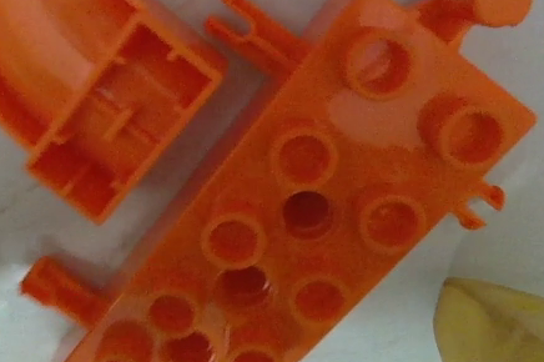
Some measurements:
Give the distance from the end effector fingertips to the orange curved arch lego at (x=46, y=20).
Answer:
5.9 centimetres
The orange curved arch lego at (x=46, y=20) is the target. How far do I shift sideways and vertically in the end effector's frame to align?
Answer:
2.6 centimetres left, 5.3 centimetres up
